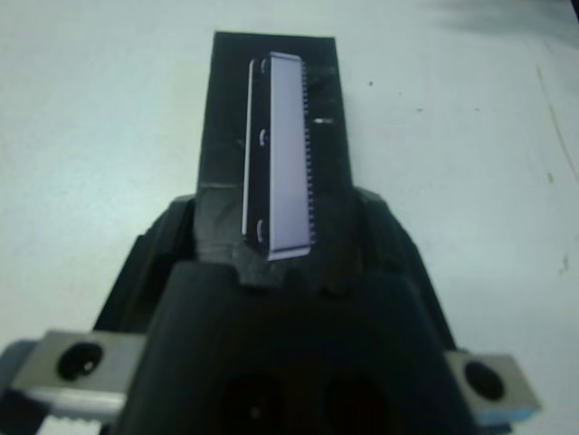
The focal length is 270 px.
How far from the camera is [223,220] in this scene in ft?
0.300

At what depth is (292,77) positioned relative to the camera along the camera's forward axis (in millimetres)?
110

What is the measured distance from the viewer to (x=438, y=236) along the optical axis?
0.138m

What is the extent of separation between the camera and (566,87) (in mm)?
166

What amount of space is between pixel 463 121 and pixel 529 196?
55 mm

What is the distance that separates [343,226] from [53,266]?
0.421ft

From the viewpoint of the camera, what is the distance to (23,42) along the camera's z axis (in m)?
0.140

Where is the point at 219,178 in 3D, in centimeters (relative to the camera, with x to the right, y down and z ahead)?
(-2.0, -1.5, 9.7)

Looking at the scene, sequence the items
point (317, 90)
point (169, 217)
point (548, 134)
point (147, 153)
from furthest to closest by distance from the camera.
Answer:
point (548, 134) > point (147, 153) > point (317, 90) > point (169, 217)

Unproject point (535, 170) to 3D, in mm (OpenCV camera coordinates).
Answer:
(151, -28, 151)

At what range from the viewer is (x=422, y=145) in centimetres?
14.8

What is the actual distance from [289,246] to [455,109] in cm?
14.1

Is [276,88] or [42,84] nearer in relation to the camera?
[276,88]

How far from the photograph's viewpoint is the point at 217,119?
10.5 cm

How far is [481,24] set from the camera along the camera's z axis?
6.68 inches

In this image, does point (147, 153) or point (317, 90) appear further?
point (147, 153)

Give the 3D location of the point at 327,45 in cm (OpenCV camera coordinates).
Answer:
(2.4, -7.6, 11.8)

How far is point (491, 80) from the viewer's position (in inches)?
6.34

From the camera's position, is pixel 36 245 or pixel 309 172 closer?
pixel 309 172

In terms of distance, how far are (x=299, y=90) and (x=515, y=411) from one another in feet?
0.369

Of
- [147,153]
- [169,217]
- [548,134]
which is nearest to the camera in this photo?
[169,217]

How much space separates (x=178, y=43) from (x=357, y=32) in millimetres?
105

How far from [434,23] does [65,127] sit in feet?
0.732
